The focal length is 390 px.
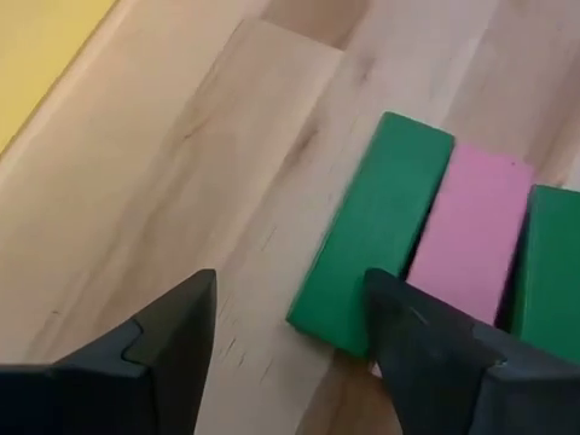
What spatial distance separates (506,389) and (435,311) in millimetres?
25

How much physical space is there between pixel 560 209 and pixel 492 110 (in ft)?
0.145

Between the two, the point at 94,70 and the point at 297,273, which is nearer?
the point at 297,273

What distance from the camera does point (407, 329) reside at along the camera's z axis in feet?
0.272

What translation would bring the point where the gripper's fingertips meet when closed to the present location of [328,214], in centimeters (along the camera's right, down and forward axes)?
(1.1, -2.1, 2.3)

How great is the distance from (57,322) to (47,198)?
1.77 inches

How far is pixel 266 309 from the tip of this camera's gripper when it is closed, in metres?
0.020

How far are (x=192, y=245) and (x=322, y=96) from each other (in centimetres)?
7.2

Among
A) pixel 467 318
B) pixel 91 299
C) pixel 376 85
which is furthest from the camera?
pixel 376 85

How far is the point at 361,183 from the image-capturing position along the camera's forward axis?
0.399ft

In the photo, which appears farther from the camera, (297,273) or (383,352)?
(297,273)

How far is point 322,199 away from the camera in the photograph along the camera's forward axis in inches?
5.31

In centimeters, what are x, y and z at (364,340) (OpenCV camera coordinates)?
(2.0, 3.4, 10.9)

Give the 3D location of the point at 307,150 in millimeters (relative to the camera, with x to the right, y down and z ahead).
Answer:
(6, -24, 140)

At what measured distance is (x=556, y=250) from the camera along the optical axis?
0.375 feet

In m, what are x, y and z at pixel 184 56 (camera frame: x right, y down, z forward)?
(-0.042, -0.064, 0.152)

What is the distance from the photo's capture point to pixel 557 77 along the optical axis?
0.146m

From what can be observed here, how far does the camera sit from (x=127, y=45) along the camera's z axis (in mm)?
154

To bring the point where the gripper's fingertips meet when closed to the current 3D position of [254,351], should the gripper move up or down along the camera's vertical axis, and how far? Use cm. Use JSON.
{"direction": "down", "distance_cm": 2.2}

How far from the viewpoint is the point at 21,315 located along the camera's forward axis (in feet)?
0.408

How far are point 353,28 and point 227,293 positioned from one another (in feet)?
0.364

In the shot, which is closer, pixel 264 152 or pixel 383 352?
pixel 383 352

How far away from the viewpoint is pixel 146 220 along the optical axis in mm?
133

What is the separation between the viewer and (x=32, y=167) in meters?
0.139

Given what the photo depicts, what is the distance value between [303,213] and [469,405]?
0.261 ft

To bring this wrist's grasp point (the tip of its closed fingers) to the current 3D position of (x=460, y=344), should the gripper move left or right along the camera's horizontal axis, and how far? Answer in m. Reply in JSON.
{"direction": "right", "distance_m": 0.028}

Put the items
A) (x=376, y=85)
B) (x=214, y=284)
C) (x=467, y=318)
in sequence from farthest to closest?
(x=376, y=85)
(x=214, y=284)
(x=467, y=318)
